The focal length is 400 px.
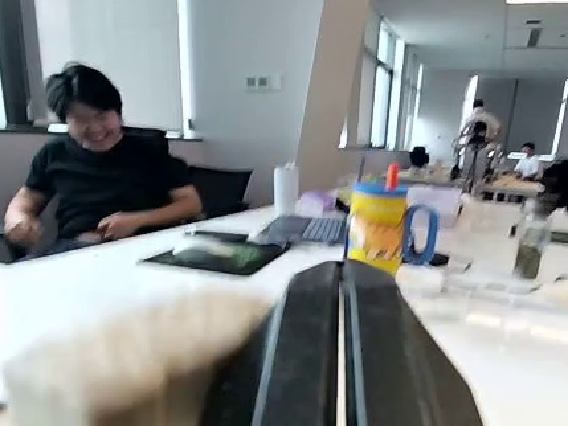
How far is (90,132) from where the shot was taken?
4.409 feet

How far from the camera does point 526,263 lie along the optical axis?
777mm

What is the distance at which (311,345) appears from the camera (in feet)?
0.207

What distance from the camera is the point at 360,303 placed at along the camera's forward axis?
0.234 ft

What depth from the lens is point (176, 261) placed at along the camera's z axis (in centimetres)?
85.8

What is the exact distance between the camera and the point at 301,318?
6.9 cm

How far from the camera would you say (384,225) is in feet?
1.811

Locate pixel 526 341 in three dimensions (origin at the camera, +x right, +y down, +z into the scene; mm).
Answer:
(341, 181, 518)

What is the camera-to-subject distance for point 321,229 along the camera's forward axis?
1189 mm

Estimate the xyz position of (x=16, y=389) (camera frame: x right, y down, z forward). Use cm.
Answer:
(-4.6, 3.1, 7.3)

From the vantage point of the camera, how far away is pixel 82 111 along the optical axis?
1301 mm

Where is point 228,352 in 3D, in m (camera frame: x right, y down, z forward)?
(-0.010, 0.025, 0.072)
